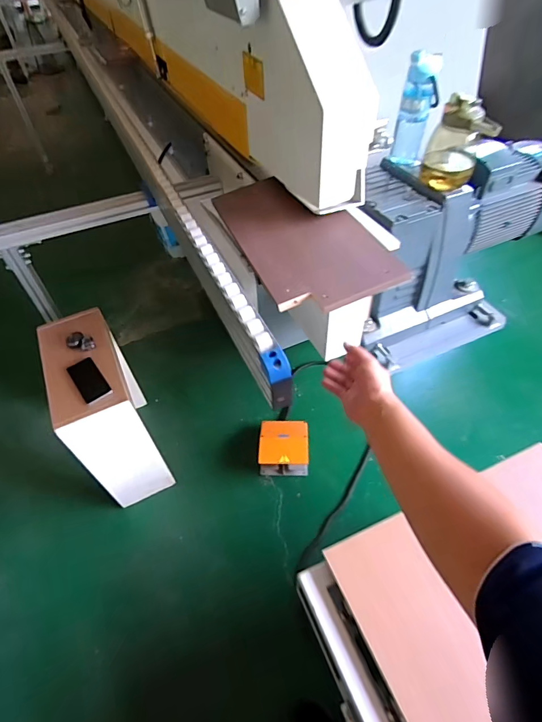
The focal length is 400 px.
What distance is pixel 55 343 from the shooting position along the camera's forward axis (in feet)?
3.906

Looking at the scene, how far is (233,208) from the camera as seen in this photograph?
2.942 ft

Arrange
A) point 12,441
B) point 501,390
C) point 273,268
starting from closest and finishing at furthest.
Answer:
point 273,268 < point 501,390 < point 12,441

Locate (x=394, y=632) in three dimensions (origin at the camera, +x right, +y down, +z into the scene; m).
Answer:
(0.208, 0.458, 0.678)

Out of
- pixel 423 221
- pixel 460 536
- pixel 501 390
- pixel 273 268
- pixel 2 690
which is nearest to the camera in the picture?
pixel 460 536

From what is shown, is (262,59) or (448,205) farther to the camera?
(448,205)

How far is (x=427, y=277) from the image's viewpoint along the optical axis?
1032mm

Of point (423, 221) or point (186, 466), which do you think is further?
point (186, 466)

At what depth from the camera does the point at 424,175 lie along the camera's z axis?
3.109ft

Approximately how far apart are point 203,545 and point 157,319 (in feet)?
3.500

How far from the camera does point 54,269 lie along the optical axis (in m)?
1.864

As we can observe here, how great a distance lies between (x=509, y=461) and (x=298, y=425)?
2.443ft

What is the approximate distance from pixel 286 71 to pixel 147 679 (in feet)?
4.879

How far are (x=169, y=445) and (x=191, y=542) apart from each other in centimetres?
39.1

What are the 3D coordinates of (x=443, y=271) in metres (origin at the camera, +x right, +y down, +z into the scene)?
(0.449, -0.232, 1.043)

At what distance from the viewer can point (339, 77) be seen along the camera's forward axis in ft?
2.320

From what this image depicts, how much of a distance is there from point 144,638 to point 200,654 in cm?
16.5

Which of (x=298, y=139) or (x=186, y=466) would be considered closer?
(x=298, y=139)

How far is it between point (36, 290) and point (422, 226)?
1.198 metres

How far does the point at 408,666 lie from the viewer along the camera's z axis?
2.138ft

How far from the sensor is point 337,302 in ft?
2.335

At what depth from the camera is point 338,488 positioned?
4.558 feet

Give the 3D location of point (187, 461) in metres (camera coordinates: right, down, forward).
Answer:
(-0.318, 0.386, 1.538)
